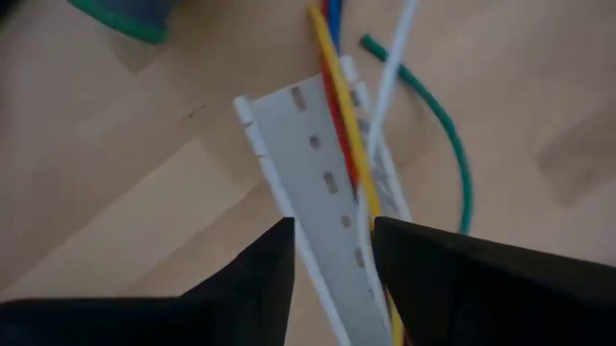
**camera to pixel (329, 196) distance pls**
Pixel (329, 196) sits about 18.6cm away.

**What's the camera depth reading for pixel (560, 203)?**
Maybe 19.6cm.

**Find the distance between pixel (56, 265) and the camera.**
About 18.5cm.

**What distance separates pixel (357, 68) from the camera?**
About 17.2cm from the camera.

**How far do you reckon pixel (56, 265) is from pixel (560, 203)?**
I'd say 31.4cm.

**Estimate how far pixel (329, 196) lies from pixel (112, 36) in the physical scene.**
Around 14.5cm.

**Pixel (112, 36) or pixel (453, 175), which one's closer?**
Pixel (112, 36) is nearer.

